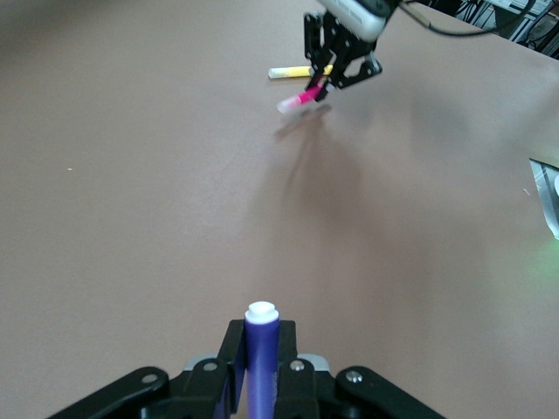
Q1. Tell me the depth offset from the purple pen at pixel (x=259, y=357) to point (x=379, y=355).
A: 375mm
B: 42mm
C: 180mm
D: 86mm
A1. C

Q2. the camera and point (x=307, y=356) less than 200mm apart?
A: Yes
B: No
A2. A

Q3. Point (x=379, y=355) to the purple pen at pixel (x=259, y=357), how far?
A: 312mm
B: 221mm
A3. B

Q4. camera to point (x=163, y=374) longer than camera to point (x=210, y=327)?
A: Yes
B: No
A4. B

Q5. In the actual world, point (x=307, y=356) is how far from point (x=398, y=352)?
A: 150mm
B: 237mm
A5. B

